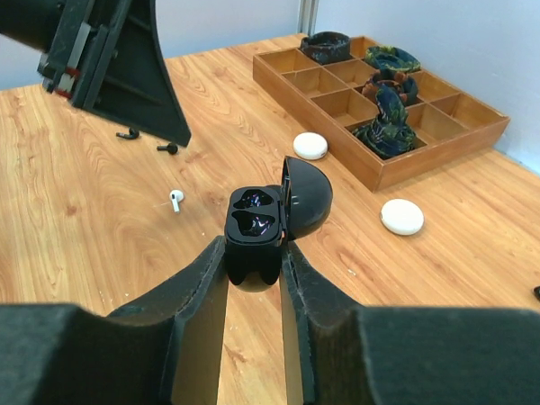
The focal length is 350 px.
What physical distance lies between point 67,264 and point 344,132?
367 mm

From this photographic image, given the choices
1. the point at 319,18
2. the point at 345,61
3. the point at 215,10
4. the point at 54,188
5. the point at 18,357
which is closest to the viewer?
the point at 18,357

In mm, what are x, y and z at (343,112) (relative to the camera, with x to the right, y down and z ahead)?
(122, -151, 583)

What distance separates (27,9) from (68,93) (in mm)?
48

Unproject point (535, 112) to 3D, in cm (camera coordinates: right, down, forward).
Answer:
(39.4, -13.4, 51.3)

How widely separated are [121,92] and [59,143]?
34.7 cm

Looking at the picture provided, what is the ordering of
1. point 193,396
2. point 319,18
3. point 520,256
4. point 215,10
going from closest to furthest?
point 193,396 → point 520,256 → point 215,10 → point 319,18

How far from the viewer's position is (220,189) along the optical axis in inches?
17.82

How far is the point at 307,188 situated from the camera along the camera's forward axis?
122 millimetres

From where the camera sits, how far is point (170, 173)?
0.468 meters

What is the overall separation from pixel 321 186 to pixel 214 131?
17.38 inches

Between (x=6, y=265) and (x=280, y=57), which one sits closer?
(x=6, y=265)

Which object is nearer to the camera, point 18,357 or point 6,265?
point 18,357

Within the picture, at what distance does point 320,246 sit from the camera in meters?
0.398

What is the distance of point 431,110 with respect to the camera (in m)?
0.541

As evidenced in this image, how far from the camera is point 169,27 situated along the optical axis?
70.0 cm

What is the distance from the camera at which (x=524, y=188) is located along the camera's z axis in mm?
489

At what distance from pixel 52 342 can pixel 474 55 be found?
2.231 ft

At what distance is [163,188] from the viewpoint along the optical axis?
44.8 centimetres

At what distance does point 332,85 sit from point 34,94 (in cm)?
50.8

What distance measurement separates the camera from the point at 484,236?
422 millimetres

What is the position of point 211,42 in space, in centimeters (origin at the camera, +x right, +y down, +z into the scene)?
(-13.0, -35.4, 76.9)
